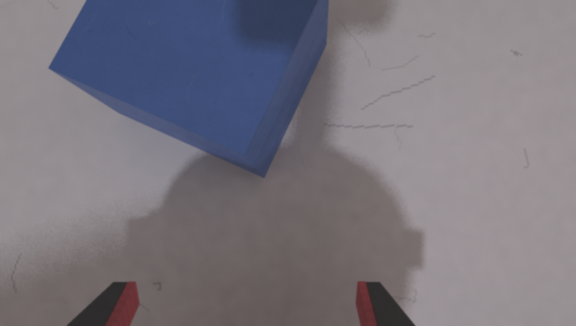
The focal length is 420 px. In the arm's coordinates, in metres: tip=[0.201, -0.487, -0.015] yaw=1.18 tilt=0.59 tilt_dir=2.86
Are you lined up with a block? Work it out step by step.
Block: pixel (200, 68)
Spot straight below the gripper: (261, 281)
Offset right in the image: about -0.011 m
Offset up in the image: about 0.061 m
Image right, in the arm's axes = (cos(yaw), sin(yaw)) = (cos(1.18), sin(1.18)) = (0.381, 0.925)
Image up, in the arm's axes = (-sin(yaw), cos(yaw)) = (-0.925, 0.381)
Move = offset right * image right + offset up * image up = -0.011 * (0.381, 0.925) + 0.061 * (-0.925, 0.381) = (-0.061, 0.013) m
Target = tip + move = (0.201, -0.487) + (-0.061, 0.013) = (0.140, -0.474) m
Distance to move = sqrt((-0.061)^2 + 0.013^2) = 0.062 m
Lined up (within 0.02 m)? 0.062 >= 0.02, so no
